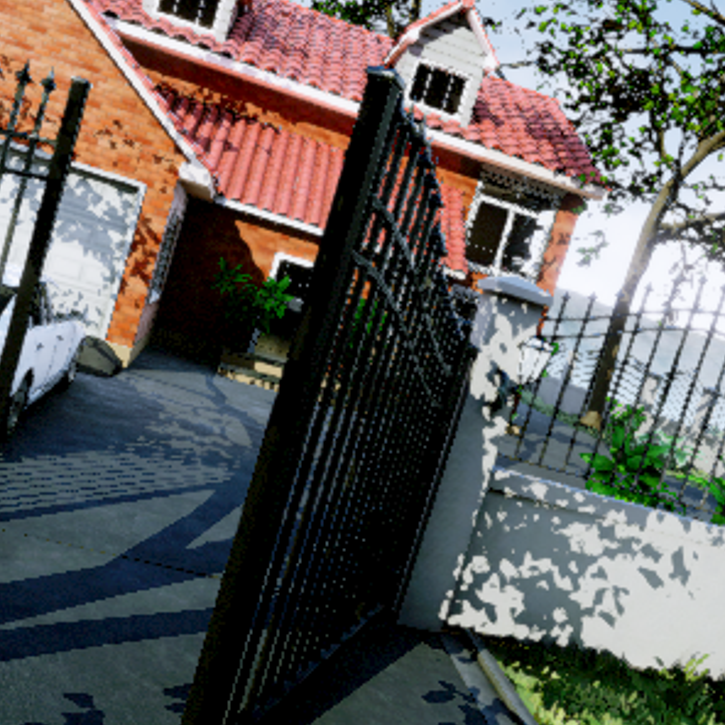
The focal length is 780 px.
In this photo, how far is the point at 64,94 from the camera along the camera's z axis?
38.8ft

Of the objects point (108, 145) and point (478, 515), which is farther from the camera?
point (108, 145)

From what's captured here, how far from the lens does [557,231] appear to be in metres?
19.7

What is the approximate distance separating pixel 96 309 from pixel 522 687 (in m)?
9.40

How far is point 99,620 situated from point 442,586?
2.43 m

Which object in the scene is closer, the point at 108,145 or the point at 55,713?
the point at 55,713

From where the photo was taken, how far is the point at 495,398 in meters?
5.45

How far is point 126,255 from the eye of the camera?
483 inches

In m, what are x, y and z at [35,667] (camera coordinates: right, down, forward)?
(-1.59, 1.47, 3.78)

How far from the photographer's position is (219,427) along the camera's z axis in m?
10.3

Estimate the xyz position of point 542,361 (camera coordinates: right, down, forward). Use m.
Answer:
(1.26, -0.02, 5.50)

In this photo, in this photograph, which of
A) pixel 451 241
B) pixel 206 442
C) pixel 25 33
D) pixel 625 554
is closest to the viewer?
pixel 625 554

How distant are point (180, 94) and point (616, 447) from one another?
45.8ft

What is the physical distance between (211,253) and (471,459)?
11786 millimetres

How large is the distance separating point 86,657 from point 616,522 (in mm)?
3901

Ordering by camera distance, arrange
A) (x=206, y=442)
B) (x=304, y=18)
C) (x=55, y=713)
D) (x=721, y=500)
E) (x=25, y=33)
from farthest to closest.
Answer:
(x=304, y=18), (x=25, y=33), (x=206, y=442), (x=721, y=500), (x=55, y=713)

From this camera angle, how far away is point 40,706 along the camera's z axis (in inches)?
138

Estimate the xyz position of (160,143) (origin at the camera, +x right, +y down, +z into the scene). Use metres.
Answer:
(-3.15, -3.43, 12.16)

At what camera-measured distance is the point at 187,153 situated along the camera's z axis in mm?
11963

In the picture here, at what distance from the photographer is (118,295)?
12.4 m

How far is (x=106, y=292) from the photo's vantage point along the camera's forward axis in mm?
12423

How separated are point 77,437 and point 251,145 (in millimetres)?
11012

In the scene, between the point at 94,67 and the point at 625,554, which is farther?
the point at 94,67
